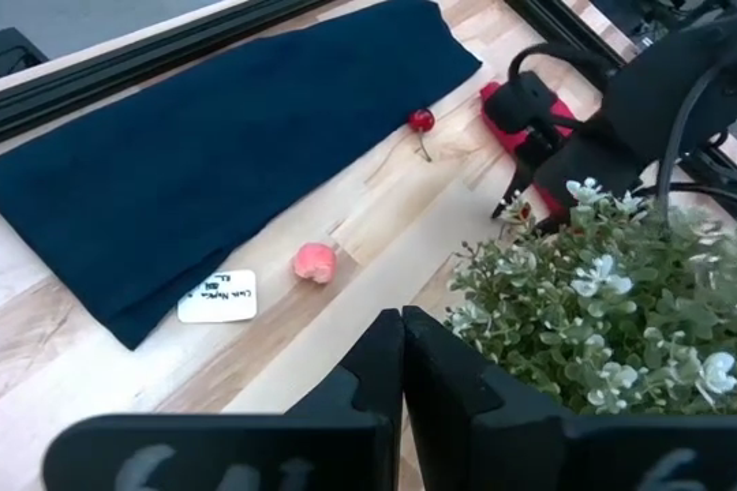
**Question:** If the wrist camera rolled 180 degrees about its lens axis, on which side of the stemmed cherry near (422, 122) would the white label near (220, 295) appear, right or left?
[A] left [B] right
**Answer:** [B]

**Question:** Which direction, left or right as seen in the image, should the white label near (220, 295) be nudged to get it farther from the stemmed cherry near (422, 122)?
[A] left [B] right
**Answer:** [A]

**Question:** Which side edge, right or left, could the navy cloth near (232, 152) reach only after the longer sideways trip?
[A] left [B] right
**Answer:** [B]

